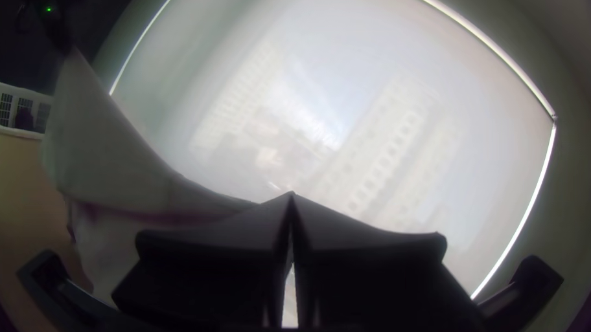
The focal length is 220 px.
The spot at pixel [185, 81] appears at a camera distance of 744 millimeters.
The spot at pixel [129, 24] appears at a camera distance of 871 millimeters.
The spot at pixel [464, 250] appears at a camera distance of 535 millimeters.
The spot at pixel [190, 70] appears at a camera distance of 741 millimeters.
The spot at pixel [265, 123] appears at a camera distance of 673 millimeters.
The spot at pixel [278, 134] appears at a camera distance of 664 millimeters.
